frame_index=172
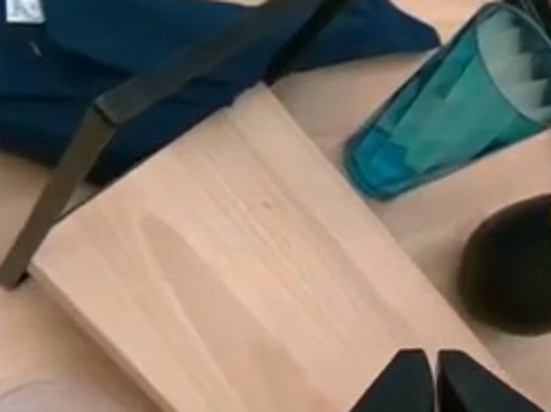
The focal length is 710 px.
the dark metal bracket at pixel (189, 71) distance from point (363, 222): 23.5cm
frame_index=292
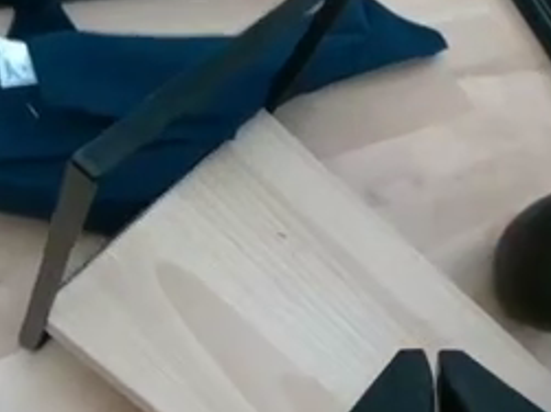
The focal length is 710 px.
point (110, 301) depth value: 36.5cm
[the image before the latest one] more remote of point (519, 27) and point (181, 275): Point (519, 27)
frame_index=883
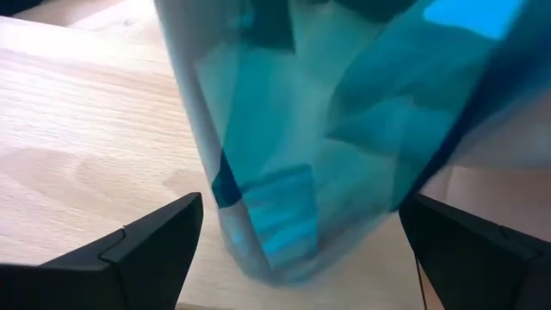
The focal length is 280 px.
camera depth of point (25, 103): 18.5cm
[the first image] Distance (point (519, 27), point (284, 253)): 21.0cm
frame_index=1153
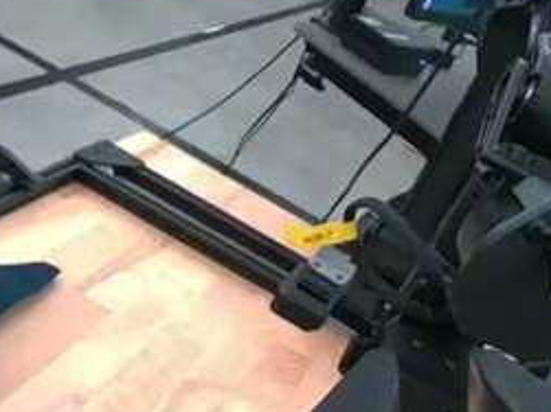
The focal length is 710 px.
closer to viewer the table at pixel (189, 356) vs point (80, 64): The table at pixel (189, 356)
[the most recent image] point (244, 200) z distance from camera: 96.5cm
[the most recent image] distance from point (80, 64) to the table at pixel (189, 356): 284.3cm
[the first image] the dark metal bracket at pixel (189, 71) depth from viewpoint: 26.7cm
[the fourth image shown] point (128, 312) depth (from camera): 71.2cm
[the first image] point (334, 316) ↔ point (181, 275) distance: 10.1cm
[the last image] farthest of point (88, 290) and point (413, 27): Point (413, 27)
